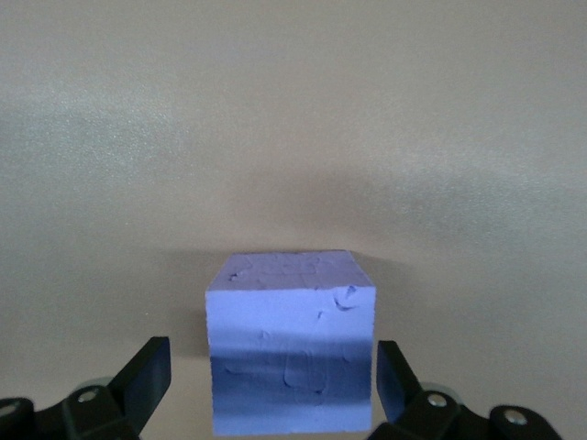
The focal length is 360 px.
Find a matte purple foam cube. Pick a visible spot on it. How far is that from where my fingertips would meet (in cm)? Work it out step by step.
Where the fingertips would meet: pixel (274, 358), depth: about 16.4 cm
Matte purple foam cube: pixel (290, 315), depth: about 13.1 cm
Ahead = object depth - fingertip depth = 13.1 - 16.4 = -3.3 cm
Right of the fingertips: about 0.8 cm
Down from the fingertips: about -2.8 cm
Straight-line distance = sqrt(ahead^2 + right^2 + down^2) = sqrt((-3.3)^2 + 0.8^2 + (-2.8)^2) = 4.4 cm
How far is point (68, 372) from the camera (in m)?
0.192
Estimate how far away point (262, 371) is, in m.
0.133
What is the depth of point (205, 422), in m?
0.200
